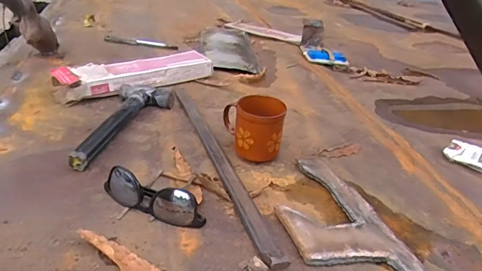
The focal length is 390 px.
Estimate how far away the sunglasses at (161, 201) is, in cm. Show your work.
Edge pixels: (105, 182), (206, 220)
Actual size across the view ≈ 13.7 cm
Apparent size = √((206 − 105)² + (220 − 182)²) = 108 px
Depth = focal length × actual size ÷ apparent size = 390 × 13.7 ÷ 108 = 49.5 cm
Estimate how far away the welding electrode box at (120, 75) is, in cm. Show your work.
Edge pixels: (53, 85), (212, 65)
Actual size across the view ≈ 34.7 cm
Apparent size = √((212 − 53)² + (85 − 65)²) = 160 px
Depth = focal length × actual size ÷ apparent size = 390 × 34.7 ÷ 160 = 84.6 cm
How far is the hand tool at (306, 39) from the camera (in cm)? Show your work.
Edge pixels: (224, 25), (324, 31)
Actual size across the view ≈ 34.7 cm
Apparent size = √((324 − 224)² + (31 − 25)²) = 100 px
Depth = focal length × actual size ÷ apparent size = 390 × 34.7 ÷ 100 = 135.3 cm
